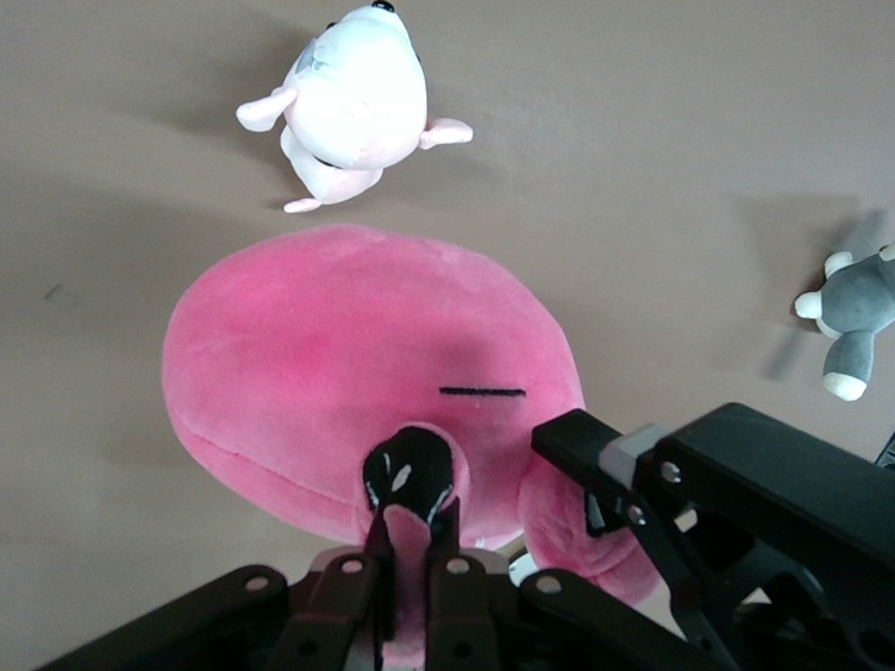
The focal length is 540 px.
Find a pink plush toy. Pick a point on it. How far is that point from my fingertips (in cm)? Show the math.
Where the fingertips would meet: pixel (417, 546), depth ≈ 16.4 cm
Pink plush toy: pixel (355, 369), depth ≈ 19.3 cm
Ahead = object depth - fingertip depth = 19.3 - 16.4 = 2.9 cm
Right of the fingertips ≈ -2.4 cm
Down from the fingertips ≈ -5.2 cm
Total distance = √(ahead² + right² + down²) = √(2.9² + (-2.4)² + (-5.2)²) = 6.4 cm
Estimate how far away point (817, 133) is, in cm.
70.9
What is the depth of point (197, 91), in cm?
46.8
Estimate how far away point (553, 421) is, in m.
0.197
